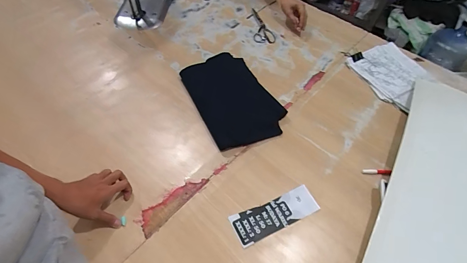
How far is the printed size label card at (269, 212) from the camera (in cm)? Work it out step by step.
Edges: (236, 233), (311, 194)
True span across the line of sight: about 20.1 cm
Apparent span = sqrt((311 - 236)^2 + (233 - 194)^2) = 85 px
Focal length: about 280 px
Depth = focal length * true span / apparent span = 280 * 20.1 / 85 = 66.2 cm
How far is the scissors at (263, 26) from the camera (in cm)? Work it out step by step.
Edges: (251, 9), (275, 40)
True span across the line of sight: about 15.6 cm
Apparent span = sqrt((275 - 251)^2 + (40 - 9)^2) = 39 px
Depth = focal length * true span / apparent span = 280 * 15.6 / 39 = 112.0 cm
